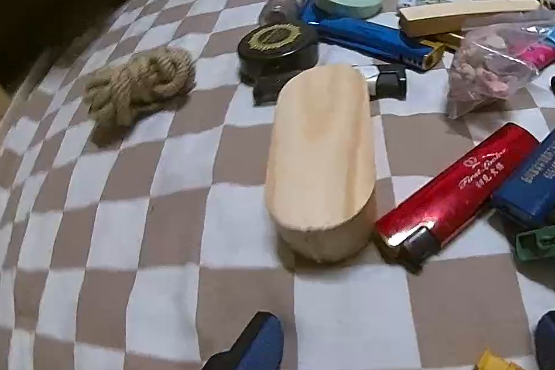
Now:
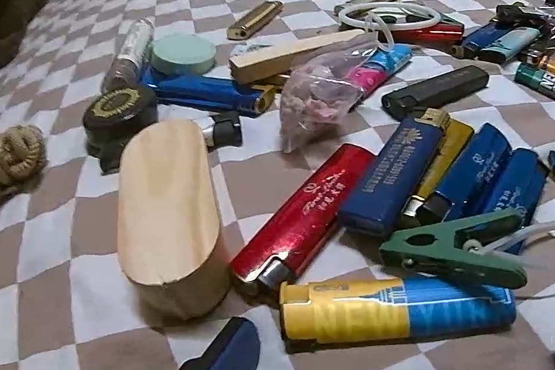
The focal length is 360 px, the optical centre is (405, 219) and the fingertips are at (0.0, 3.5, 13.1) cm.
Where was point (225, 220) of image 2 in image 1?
[379, 174]
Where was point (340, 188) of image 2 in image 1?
[499, 169]
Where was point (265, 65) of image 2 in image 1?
[436, 22]
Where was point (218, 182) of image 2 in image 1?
[377, 134]
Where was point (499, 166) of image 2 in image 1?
out of view
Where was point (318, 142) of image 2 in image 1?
[482, 112]
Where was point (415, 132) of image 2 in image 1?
out of view
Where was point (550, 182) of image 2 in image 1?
out of view
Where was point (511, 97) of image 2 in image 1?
out of view
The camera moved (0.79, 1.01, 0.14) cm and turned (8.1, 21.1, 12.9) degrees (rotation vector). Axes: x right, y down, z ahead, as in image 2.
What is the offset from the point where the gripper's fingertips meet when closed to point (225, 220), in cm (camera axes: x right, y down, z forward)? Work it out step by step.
Same point in image 1: (379, 174)
Lens distortion: large, but it has little effect on this depth
Without the rotation = (379, 174) rotated by (-8.1, -21.1, -12.9) degrees = (232, 247)
Disparity in y = 247 - 220 = 27 px
Pixels from centre = 247 - 219 = 28 px
Depth = (focal length · move down - pixels from centre · move ahead) / disparity = (360 · 1.01 - 28 · 0.14) / 27 = (363.6 - 3.92) / 27 = 359.68 / 27 = 13.3 cm
Right of the camera ≈ -7.3 cm
Down from the camera ≈ 0.0 cm
Offset = (right, down, depth) - fingertips = (-7.3, 0.0, 13.3) - (0.0, 3.5, 13.1) = (-7.3, -3.5, 0.2) cm
If I closed now, would that point be between the fingertips? no
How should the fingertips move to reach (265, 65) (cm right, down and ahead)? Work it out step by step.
Same point in image 1: (436, 22)
Lens distortion: too large to triangulate
Estimated depth ≈ 18.5 cm
Right of the camera ≈ -8.2 cm
Down from the camera ≈ -9.0 cm
Offset = (right, down, depth) - fingertips = (-8.2, -9.0, 18.5) - (0.0, 3.5, 13.1) = (-8.2, -12.5, 5.4) cm
If I closed now, would that point be between the fingertips? no
